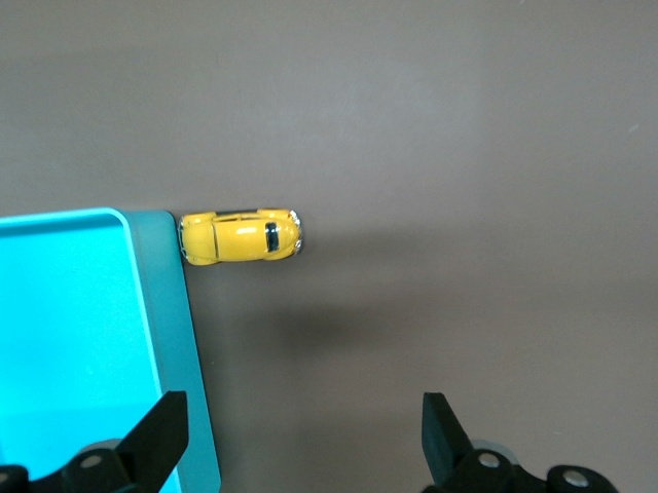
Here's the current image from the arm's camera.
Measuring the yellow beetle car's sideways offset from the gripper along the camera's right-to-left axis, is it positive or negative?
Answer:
Positive
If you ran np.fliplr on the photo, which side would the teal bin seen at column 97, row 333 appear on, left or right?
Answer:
Right
